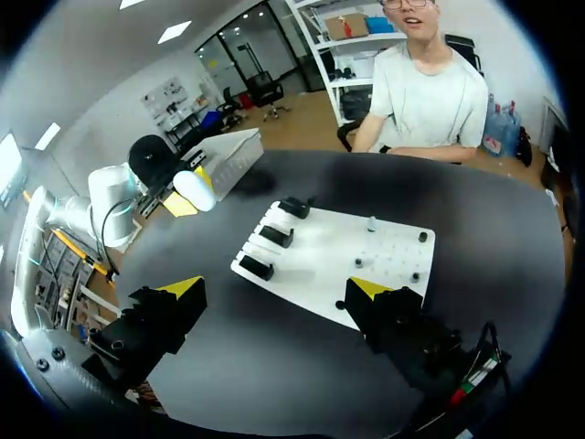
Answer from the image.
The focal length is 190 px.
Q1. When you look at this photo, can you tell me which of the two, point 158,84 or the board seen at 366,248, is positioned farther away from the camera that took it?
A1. Between point 158,84 and the board seen at 366,248, the greater distance from the camera belongs to point 158,84.

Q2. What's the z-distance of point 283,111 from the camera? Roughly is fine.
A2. The distance from the camera to point 283,111 comes out to 3.2 m.

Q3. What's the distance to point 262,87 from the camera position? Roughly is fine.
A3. The distance from the camera to point 262,87 is 2.9 m.

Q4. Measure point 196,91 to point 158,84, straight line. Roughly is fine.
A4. The distance from point 196,91 to point 158,84 is 1.1 m.

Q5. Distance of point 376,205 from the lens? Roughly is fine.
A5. Point 376,205 has a depth from the camera of 0.3 m.

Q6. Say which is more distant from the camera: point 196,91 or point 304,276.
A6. Of the two, point 196,91 and point 304,276, the farther is point 196,91.

